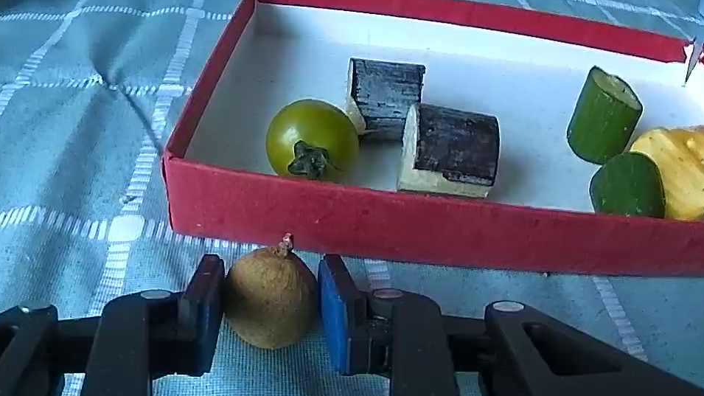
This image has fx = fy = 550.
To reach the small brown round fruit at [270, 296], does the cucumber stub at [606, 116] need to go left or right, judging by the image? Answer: left
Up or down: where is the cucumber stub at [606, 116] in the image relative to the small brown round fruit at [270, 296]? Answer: up
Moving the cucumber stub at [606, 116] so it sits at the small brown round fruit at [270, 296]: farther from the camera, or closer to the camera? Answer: closer
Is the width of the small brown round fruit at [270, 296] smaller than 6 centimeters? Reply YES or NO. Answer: YES
